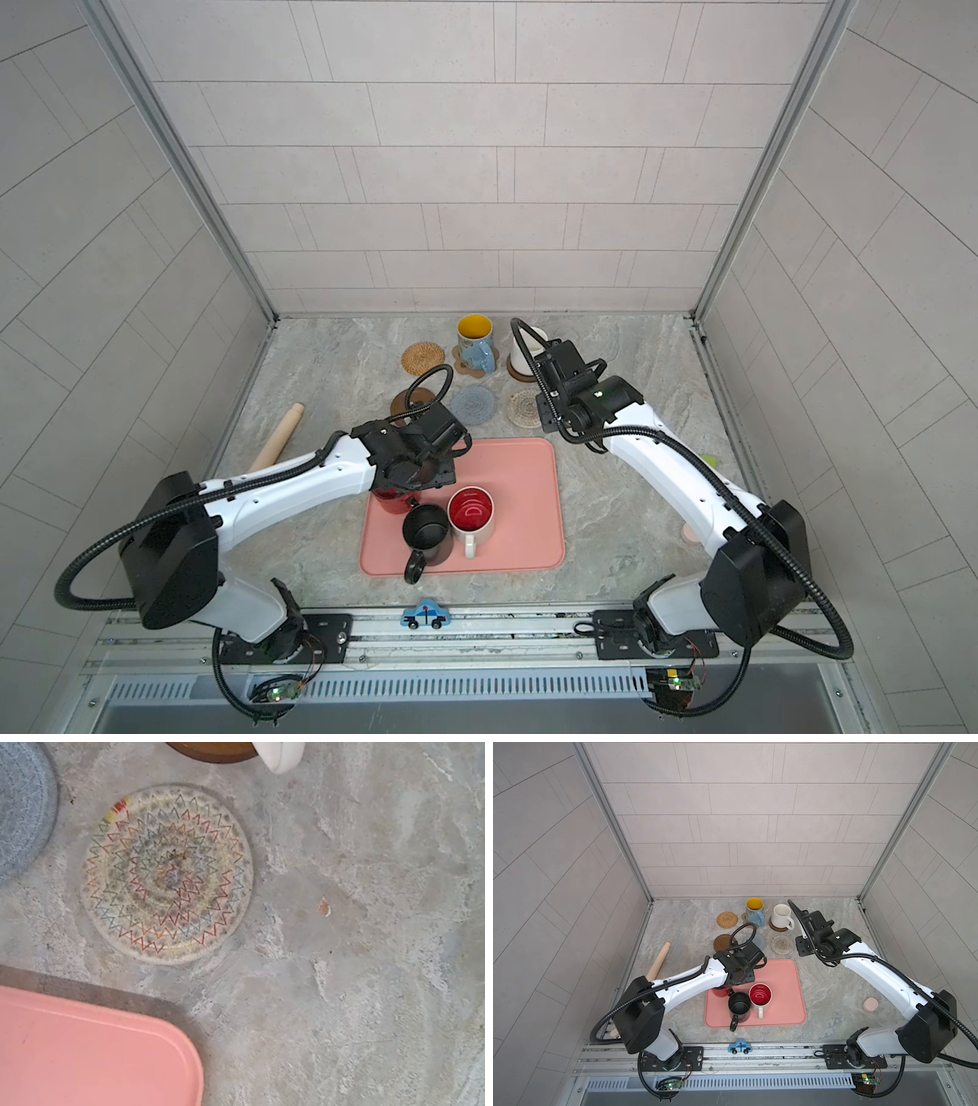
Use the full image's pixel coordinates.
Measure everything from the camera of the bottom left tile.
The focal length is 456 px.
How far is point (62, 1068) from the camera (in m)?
0.265
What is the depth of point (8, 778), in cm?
28.3
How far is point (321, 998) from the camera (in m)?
0.288
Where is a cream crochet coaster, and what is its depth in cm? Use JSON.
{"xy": [167, 872], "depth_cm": 28.4}
